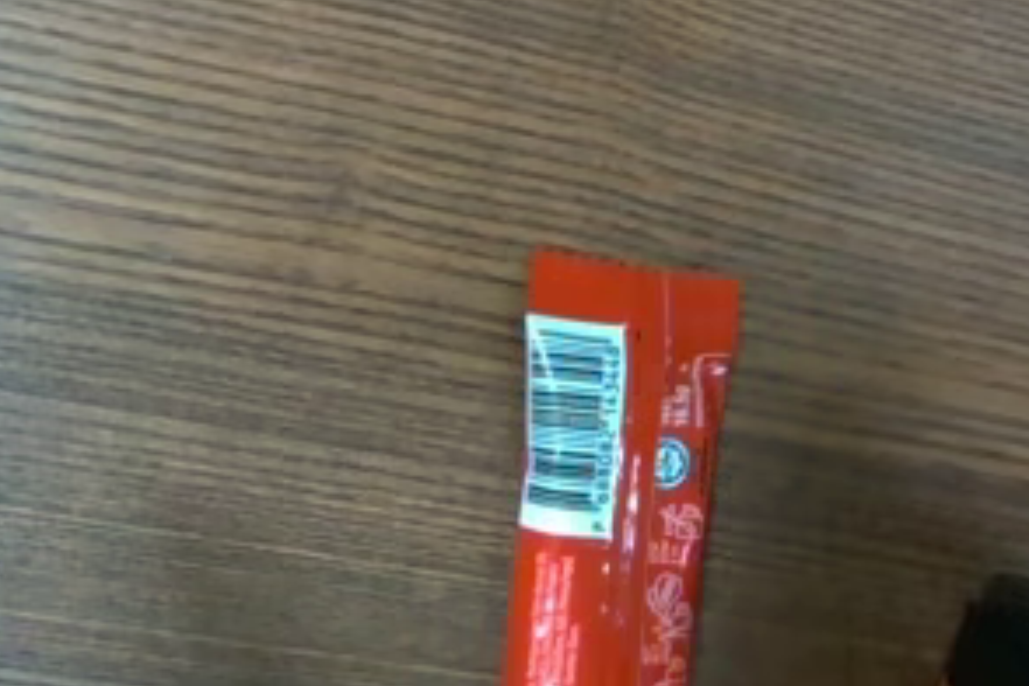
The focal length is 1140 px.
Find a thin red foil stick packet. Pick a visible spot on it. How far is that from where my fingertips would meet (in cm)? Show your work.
Where the fingertips would meet: pixel (387, 642), depth ≈ 9.5 cm
Thin red foil stick packet: pixel (631, 327), depth ≈ 17.7 cm
Forward = object depth - fingertip depth = 17.7 - 9.5 = 8.2 cm
Right of the fingertips ≈ 3.7 cm
Down from the fingertips ≈ -2.0 cm
Straight-line distance = √(forward² + right² + down²) = √(8.2² + 3.7² + (-2.0)²) = 9.2 cm
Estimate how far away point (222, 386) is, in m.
0.171
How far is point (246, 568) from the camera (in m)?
0.171
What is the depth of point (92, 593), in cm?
16.7
